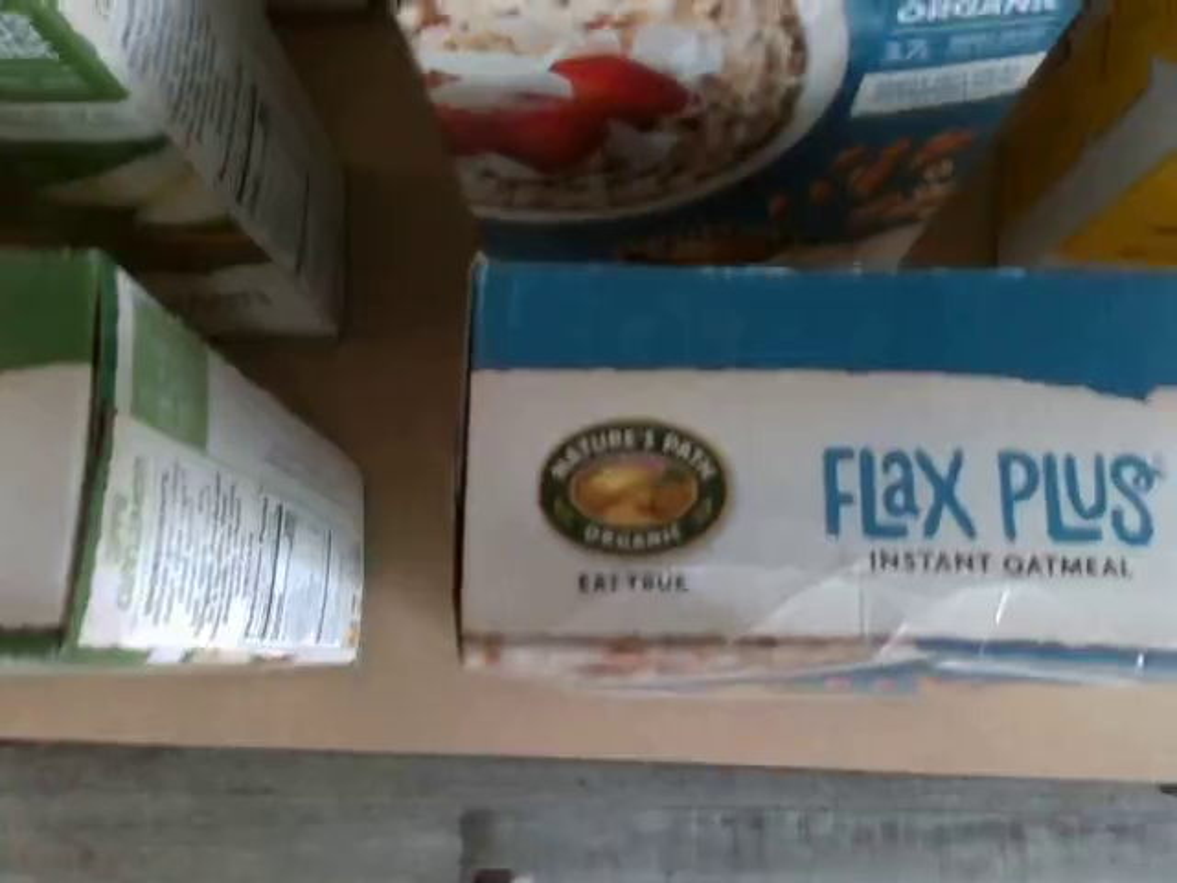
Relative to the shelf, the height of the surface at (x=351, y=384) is 0.0 in.
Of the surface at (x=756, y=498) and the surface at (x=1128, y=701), the surface at (x=1128, y=701) is lower.
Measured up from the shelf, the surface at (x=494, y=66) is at 7.1 in.
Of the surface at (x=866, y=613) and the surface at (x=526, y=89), the surface at (x=866, y=613) is higher.
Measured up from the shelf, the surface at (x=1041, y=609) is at 8.1 in.
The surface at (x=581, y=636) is 8.1 in above the shelf.
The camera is 14.8 in above the shelf.
